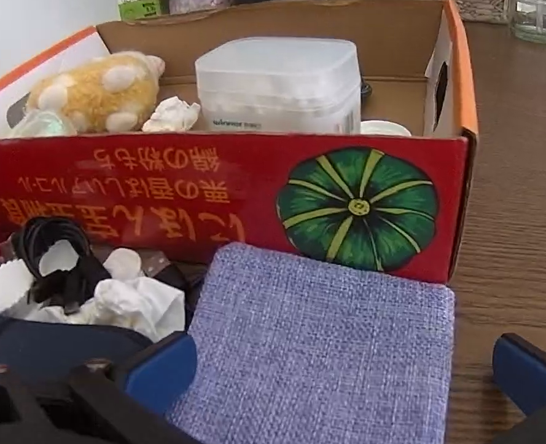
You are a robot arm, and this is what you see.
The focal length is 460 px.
Pixel <422, 39> is at a depth of 318 mm.
From the camera, pixel <81, 75> is more distant than pixel <396, 422> by 170 mm.
From pixel <526, 62> to pixel <78, 324> it is 427 mm.
Between pixel <494, 279> and pixel <526, 62>, the one more in the foreground is pixel <494, 279>.
The photo places pixel <218, 335> at a depth of 163 mm.
